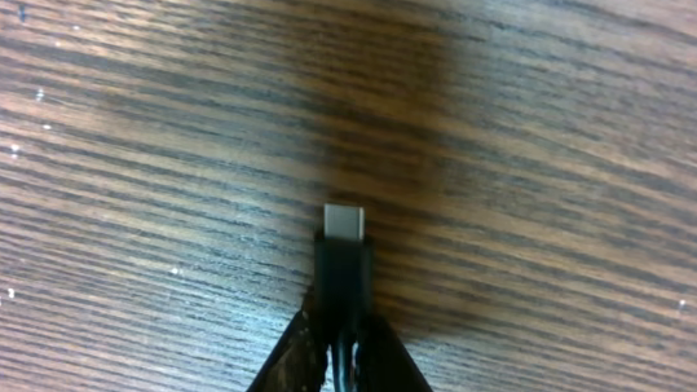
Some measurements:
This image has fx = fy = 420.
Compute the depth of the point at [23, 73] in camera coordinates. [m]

0.083 m.

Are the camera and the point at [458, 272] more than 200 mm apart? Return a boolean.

False

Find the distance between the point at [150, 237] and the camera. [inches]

3.7 in.

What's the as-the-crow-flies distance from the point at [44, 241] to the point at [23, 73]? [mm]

38 mm.

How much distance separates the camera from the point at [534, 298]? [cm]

9.2 cm.

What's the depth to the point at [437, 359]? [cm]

9.9 cm.

